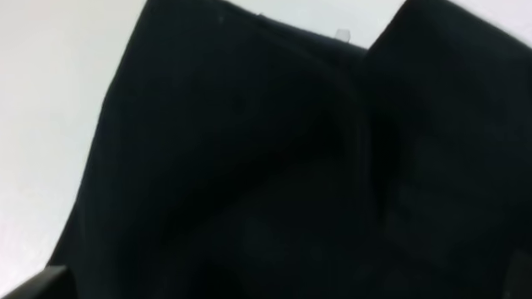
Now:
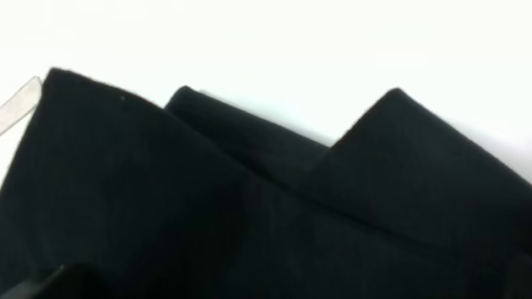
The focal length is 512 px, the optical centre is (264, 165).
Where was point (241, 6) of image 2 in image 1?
out of view
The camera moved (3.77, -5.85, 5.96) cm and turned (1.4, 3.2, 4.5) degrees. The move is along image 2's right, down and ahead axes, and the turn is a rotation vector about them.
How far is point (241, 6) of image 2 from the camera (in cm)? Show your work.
Same point in image 1: out of view, so can't triangulate
Depth by eye ~ 22.9 cm
